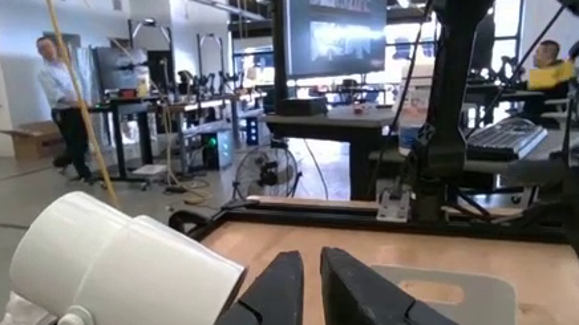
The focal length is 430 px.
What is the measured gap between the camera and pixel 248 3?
5438 mm

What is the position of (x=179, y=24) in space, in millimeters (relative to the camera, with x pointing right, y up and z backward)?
(-1390, 1743, -5465)

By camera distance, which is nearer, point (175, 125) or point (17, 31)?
point (175, 125)

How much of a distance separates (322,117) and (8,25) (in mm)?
5920

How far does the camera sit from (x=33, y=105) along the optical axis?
5875 millimetres

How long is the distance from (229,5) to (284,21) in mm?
4437

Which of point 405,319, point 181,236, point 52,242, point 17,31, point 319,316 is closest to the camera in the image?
point 405,319

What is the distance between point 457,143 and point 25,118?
6.46m

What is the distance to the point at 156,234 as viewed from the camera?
1.021 feet

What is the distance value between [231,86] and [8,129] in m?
3.20

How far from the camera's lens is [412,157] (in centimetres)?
72.5

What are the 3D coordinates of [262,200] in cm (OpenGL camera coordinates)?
(-5.7, -8.0, -89.2)

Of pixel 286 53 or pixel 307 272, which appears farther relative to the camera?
pixel 286 53

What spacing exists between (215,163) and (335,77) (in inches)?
140.24

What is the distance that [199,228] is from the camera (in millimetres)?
746

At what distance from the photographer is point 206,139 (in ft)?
16.02

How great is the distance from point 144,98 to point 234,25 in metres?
1.67

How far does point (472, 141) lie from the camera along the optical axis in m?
1.04

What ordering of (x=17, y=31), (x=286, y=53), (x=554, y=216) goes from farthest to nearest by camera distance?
(x=17, y=31), (x=286, y=53), (x=554, y=216)

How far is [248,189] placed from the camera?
3.58 meters

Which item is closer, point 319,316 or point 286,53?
point 319,316

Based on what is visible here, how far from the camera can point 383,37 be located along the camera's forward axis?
6.175 feet

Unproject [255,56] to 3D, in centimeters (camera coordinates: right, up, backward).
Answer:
(-41.1, 126.6, -520.6)
